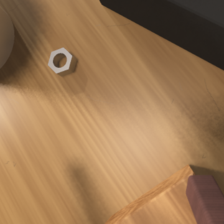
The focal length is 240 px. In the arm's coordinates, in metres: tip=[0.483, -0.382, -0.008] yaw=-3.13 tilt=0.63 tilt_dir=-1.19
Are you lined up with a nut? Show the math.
Nut: pixel (57, 58)
Where the gripper would land if lowered vertically: (121, 167)
Gap right in the image ≈ -0.045 m
Gap up in the image ≈ 0.074 m
Image right, in the arm's axes = (cos(yaw), sin(yaw)) = (cos(-3.13), sin(-3.13)) = (-1.000, -0.012)
Image up, in the arm's axes = (-sin(yaw), cos(yaw)) = (0.012, -1.000)
Move = gap right × image right + gap up × image up = -0.045 × (-1.000, -0.012) + 0.074 × (0.012, -1.000) = (0.046, -0.073) m
New position = tip + move = (0.483, -0.382) + (0.046, -0.073) = (0.529, -0.455) m
Distance to move = √(0.046² + (-0.073)²) = 0.086 m
Lined up (within 0.02 m)? 0.086 ≥ 0.02, so no
